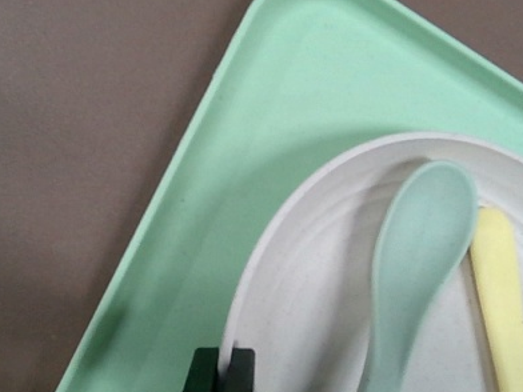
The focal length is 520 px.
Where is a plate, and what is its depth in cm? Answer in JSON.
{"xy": [300, 306], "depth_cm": 19.2}
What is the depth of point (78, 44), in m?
0.183
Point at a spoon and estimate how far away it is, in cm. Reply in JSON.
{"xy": [428, 226], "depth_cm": 19.8}
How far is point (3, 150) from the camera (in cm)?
17.8
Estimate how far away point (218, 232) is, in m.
0.192
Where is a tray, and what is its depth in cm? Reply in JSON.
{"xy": [330, 68], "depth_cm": 20.1}
